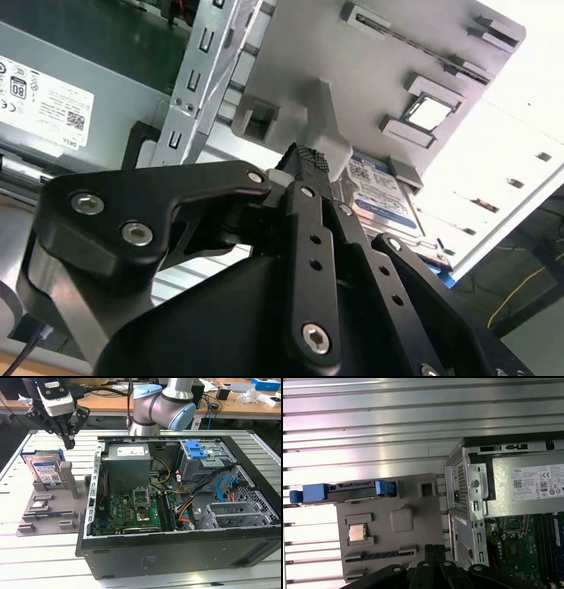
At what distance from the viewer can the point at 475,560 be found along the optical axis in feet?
0.675

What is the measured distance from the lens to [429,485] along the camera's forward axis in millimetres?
344

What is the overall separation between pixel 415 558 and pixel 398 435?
10.37 inches

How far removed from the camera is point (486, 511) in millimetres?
221

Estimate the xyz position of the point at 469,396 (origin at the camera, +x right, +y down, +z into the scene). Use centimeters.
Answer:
(10.7, -20.0, 39.2)

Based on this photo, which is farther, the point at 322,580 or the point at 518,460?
the point at 322,580

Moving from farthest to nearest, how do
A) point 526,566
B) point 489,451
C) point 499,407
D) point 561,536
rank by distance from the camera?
point 499,407 > point 526,566 > point 561,536 > point 489,451

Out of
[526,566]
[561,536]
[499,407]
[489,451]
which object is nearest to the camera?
[489,451]

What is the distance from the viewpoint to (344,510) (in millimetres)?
366

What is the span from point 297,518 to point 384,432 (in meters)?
0.263

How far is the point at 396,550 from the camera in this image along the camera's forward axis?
36.6cm

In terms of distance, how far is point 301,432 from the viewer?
0.381 m

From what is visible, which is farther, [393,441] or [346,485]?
[393,441]

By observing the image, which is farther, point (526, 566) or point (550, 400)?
point (550, 400)

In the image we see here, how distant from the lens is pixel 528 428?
393 mm

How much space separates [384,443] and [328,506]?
0.608 ft

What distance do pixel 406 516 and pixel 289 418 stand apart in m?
0.364

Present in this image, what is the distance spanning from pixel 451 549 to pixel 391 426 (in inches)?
11.74

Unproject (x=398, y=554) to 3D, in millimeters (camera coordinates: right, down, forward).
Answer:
(-47, 139, 348)

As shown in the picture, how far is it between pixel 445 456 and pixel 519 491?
7.52 inches

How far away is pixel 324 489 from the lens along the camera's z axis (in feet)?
0.714

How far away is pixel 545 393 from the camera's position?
39.7 centimetres

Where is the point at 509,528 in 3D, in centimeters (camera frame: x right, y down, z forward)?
(18.0, 8.9, 35.9)
